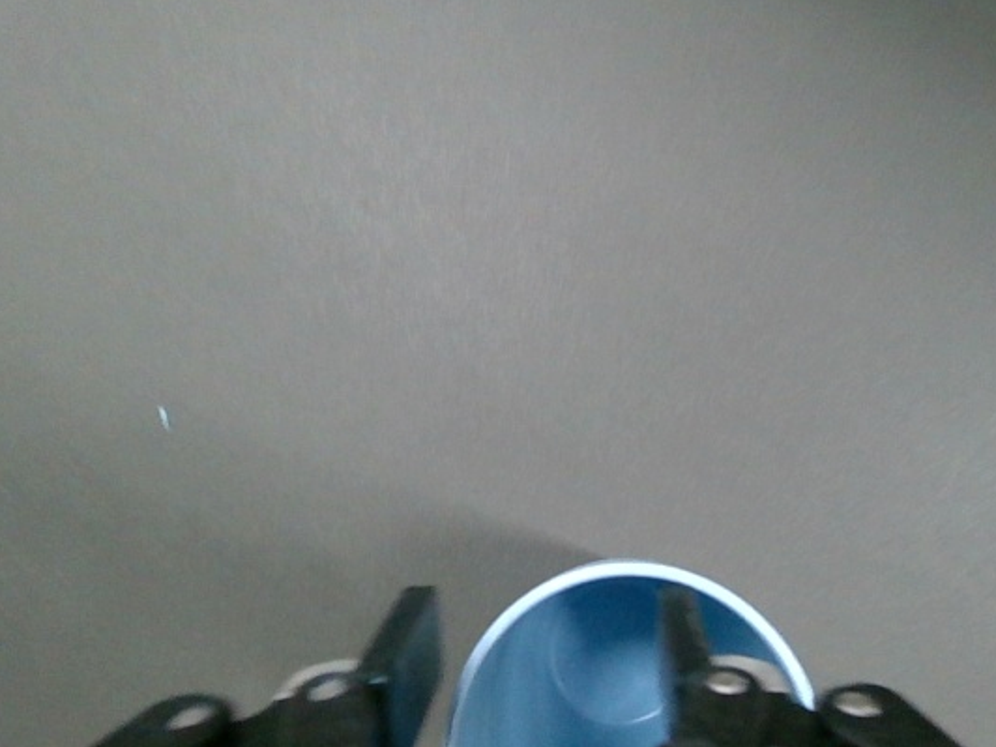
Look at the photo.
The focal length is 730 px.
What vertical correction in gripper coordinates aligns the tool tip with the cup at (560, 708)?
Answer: 43 mm down
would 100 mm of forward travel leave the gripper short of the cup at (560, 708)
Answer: nope
